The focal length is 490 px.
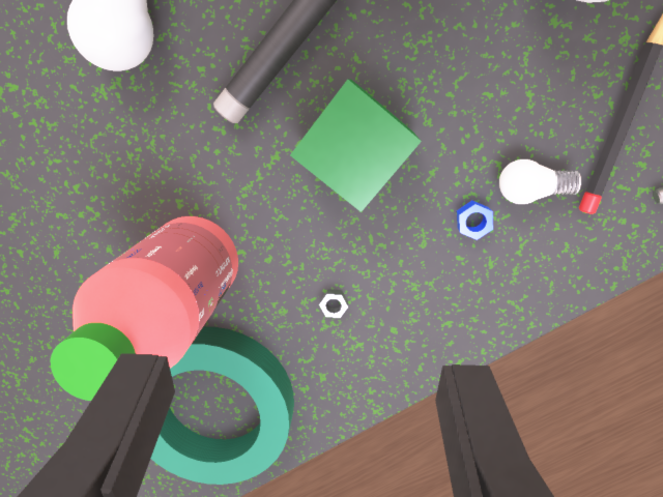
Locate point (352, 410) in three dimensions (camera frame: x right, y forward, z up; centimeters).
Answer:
(1.5, 35.5, -11.7)

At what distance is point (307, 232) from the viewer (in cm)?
31.4

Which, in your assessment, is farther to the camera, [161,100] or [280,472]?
[280,472]

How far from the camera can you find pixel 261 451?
0.34 metres

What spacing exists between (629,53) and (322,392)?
0.28 meters

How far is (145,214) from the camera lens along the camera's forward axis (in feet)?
1.04

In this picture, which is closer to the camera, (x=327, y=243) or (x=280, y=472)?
(x=327, y=243)

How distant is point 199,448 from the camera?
0.36 m

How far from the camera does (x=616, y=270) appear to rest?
307mm

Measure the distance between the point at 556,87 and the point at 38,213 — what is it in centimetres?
33.0

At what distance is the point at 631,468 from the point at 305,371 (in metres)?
1.28

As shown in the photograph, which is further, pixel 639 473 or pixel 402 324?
pixel 639 473

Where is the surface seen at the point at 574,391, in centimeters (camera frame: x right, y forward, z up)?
(58.9, 119.2, -34.8)

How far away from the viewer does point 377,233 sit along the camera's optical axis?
31.1 cm

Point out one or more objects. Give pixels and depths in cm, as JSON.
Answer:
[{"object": "marker", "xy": [270, 57], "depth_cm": 26.5}, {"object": "bulb", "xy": [536, 181], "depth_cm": 26.9}, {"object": "nut", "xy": [330, 310], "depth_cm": 32.6}, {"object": "bottle", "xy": [146, 302], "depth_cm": 22.2}, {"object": "pencil", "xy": [623, 119], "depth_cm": 27.0}, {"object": "cube", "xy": [355, 145], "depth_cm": 24.8}]

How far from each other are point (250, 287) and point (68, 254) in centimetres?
12.5

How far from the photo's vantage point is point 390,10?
269mm

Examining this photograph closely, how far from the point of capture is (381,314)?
1.079 ft
